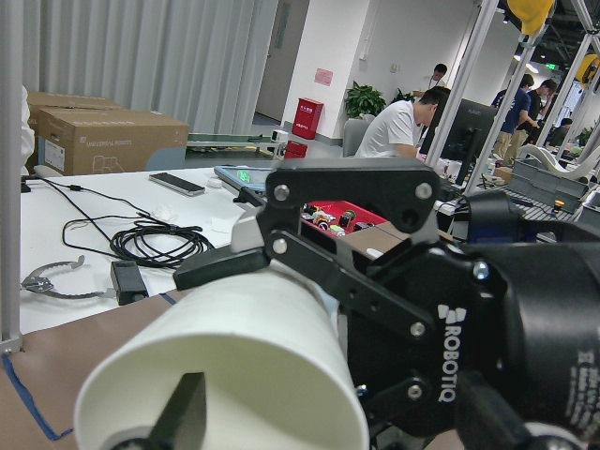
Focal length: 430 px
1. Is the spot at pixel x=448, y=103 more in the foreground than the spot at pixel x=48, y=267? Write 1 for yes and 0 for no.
0
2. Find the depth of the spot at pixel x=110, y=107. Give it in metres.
Maybe 3.2 metres.
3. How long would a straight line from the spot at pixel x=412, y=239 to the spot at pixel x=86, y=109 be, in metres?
About 3.3 metres apart.
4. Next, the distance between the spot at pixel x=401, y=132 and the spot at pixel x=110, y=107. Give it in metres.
Close to 2.1 metres.
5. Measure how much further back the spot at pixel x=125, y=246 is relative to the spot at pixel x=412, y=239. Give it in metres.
Just about 0.8 metres.
